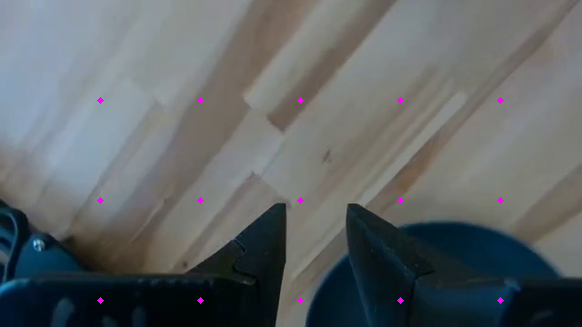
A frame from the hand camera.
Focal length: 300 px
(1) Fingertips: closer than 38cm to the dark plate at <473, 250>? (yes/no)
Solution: Yes
